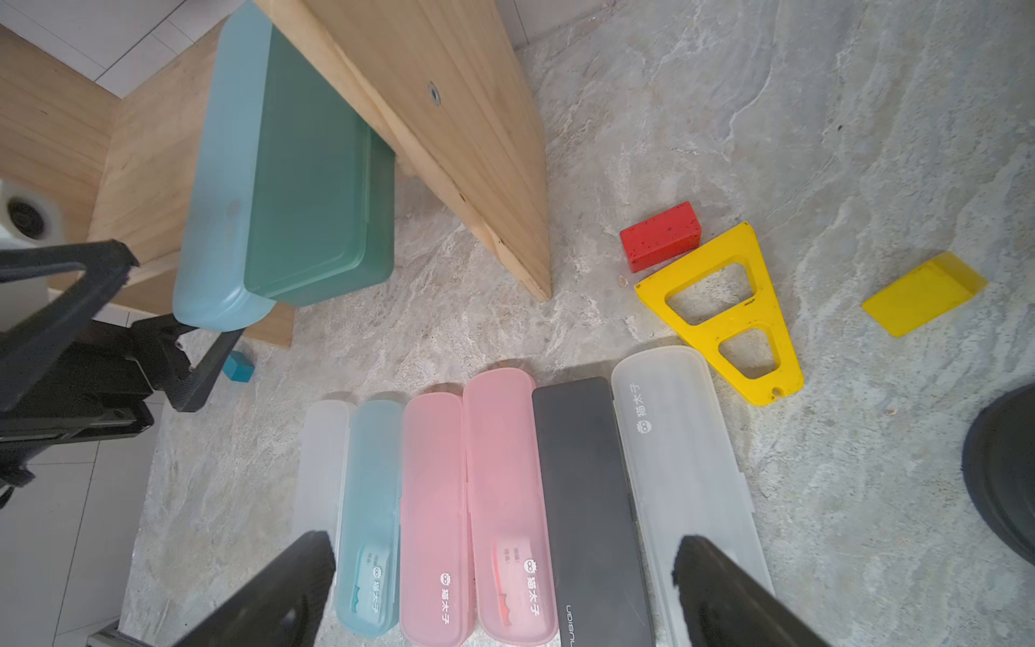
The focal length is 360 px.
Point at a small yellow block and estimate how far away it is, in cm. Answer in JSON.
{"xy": [929, 300], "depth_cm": 23.4}
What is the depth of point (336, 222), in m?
0.16
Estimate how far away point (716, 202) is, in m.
0.32
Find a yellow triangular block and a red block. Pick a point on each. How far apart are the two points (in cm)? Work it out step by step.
Yellow triangular block: at (735, 248), depth ≈ 29.5 cm
Red block: at (666, 234), depth ≈ 30.5 cm
Offset across the image ≈ 5.3 cm
Depth offset = 30.5 − 29.5 = 1.0 cm
Total distance = √(offset across the image² + depth offset²) = √(5.3² + 1.0²) = 5.4 cm
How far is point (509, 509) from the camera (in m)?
0.33
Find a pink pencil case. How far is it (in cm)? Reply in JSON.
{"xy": [436, 571], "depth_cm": 34.9}
